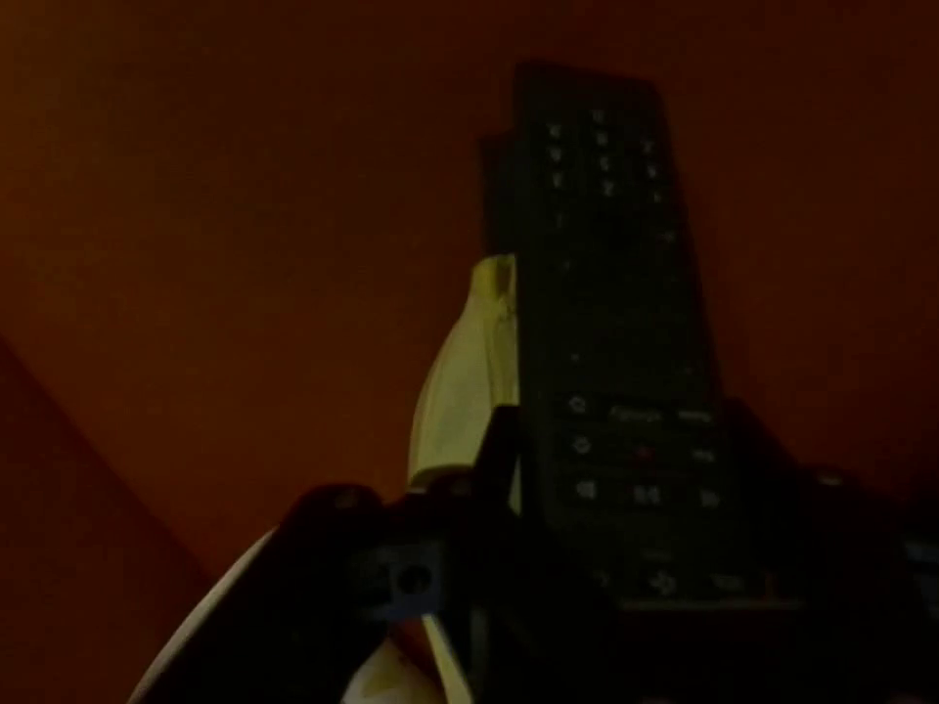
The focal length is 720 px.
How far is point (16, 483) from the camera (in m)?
0.310
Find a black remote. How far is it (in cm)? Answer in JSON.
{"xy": [628, 472], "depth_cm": 13.8}
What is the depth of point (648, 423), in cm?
14.4
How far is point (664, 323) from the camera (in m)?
0.157
